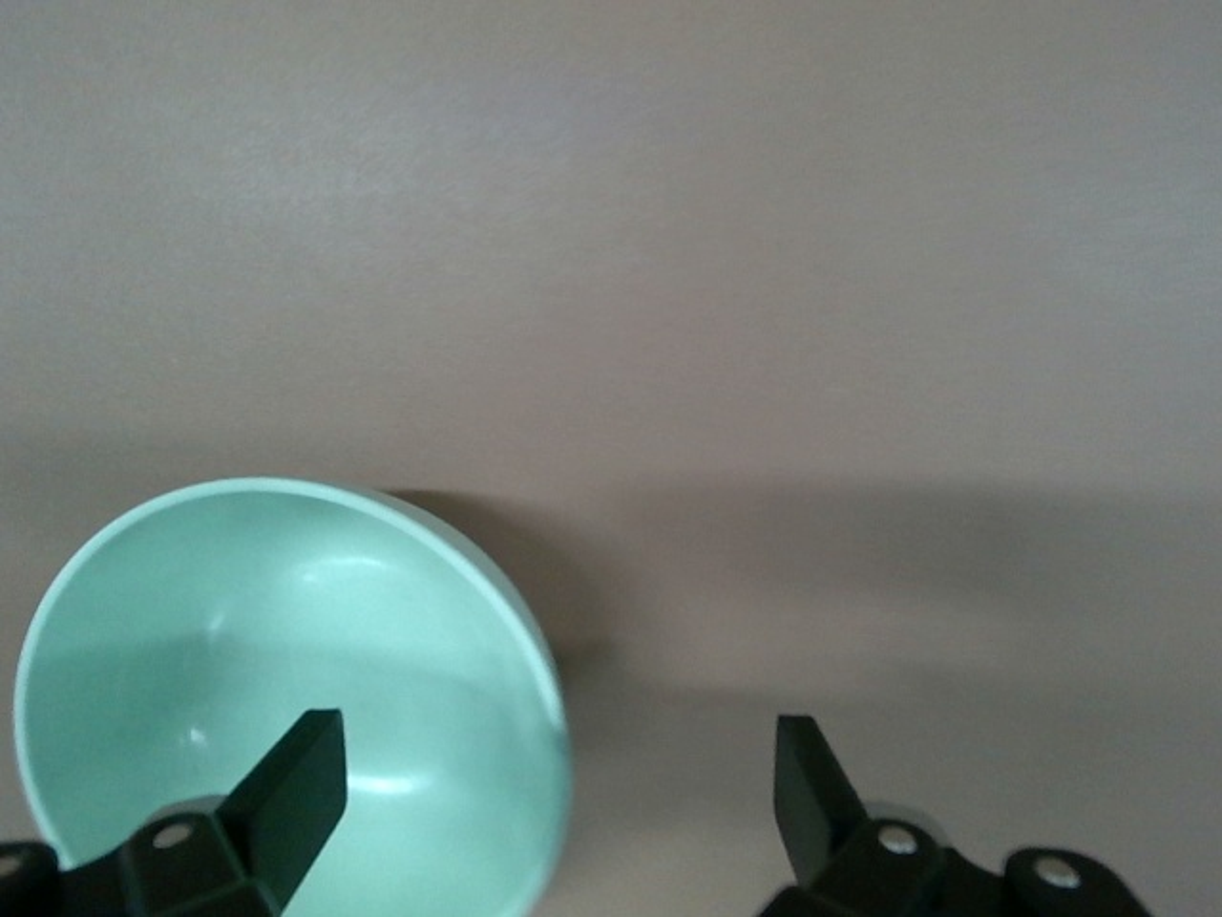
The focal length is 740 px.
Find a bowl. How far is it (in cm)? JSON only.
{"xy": [235, 606], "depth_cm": 21.6}
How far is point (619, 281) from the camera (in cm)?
20.6
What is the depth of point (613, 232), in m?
0.204
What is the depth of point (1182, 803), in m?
0.216
